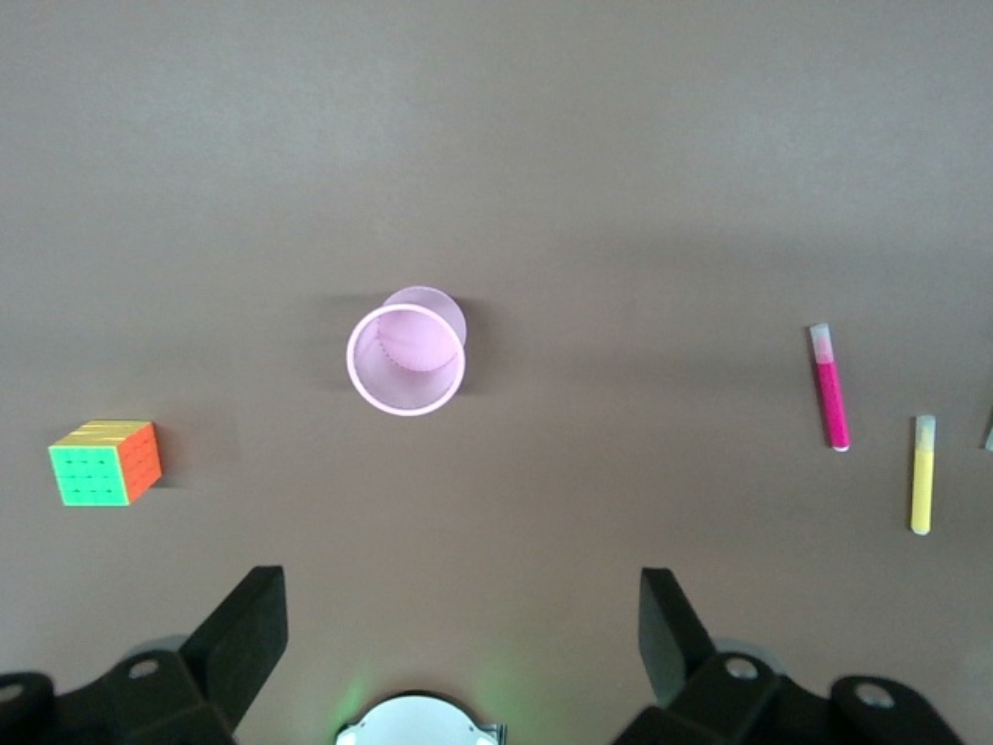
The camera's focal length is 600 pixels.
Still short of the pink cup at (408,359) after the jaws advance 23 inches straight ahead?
nope
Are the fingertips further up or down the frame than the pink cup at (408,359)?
down
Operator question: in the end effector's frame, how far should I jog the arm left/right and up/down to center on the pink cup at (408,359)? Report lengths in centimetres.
left 8 / up 5
